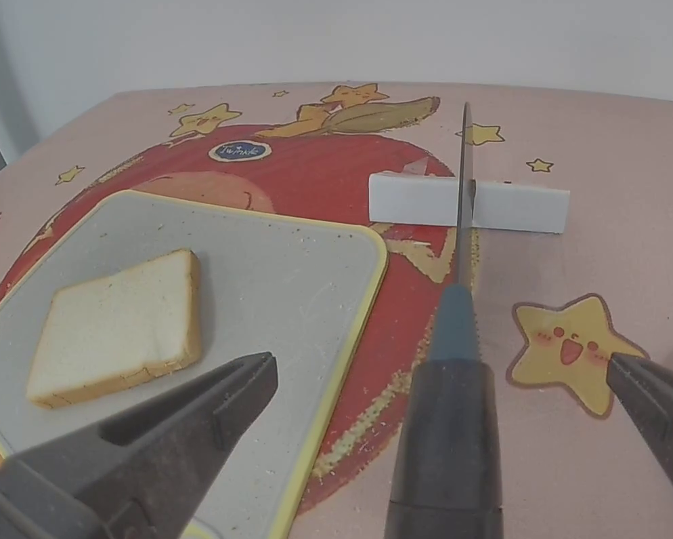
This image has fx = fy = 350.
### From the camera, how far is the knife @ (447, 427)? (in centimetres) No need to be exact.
7cm

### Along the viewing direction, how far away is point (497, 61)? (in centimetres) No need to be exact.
31cm

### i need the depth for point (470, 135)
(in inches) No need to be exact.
10in

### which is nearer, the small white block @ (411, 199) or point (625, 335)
point (625, 335)

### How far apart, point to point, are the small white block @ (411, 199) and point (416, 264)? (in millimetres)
39mm

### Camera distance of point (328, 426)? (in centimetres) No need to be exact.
14cm

